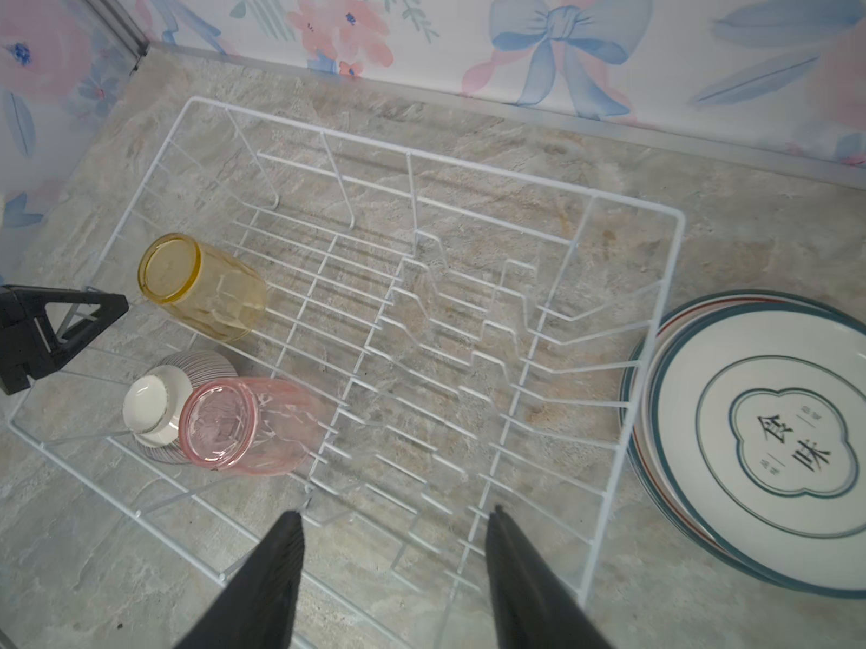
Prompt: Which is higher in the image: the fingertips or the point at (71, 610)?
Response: the fingertips

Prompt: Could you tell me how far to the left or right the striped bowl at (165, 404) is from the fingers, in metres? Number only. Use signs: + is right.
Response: -0.188

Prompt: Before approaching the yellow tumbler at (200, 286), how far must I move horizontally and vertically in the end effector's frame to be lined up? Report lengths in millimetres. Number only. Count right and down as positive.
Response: [-163, 26]

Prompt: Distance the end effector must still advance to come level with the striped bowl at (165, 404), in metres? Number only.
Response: 0.186

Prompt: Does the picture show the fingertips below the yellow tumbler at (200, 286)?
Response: yes

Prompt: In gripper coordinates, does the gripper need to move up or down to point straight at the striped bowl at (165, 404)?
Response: down

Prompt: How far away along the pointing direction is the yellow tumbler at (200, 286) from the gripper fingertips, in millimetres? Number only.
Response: 235

